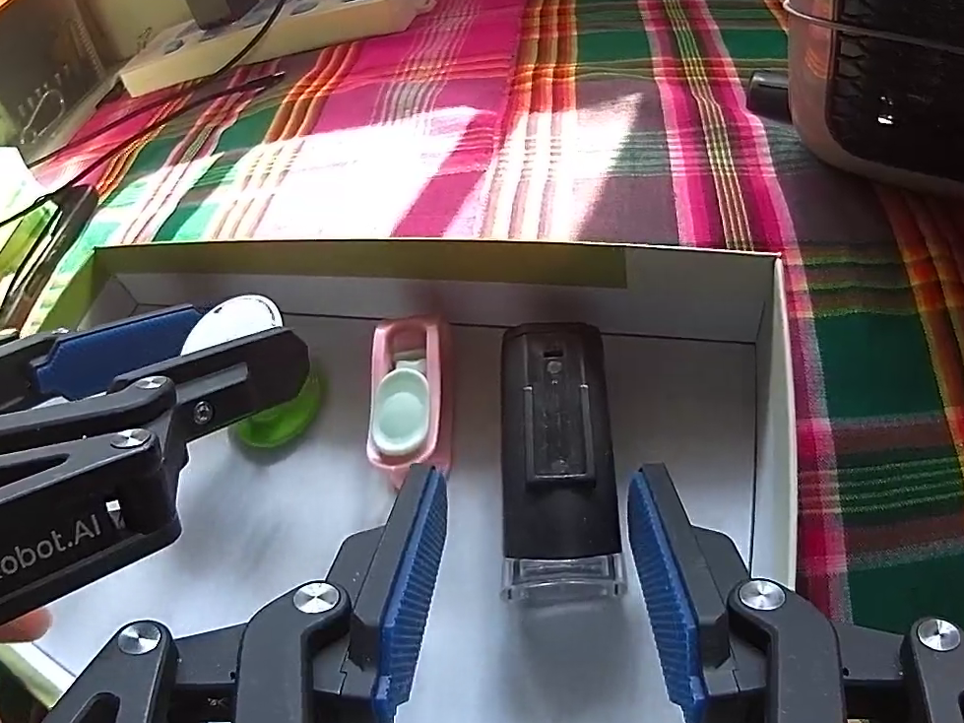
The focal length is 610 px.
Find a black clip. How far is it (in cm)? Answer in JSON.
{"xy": [558, 447], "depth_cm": 12.8}
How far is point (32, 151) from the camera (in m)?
0.386
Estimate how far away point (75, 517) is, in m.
0.067
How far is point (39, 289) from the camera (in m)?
0.243
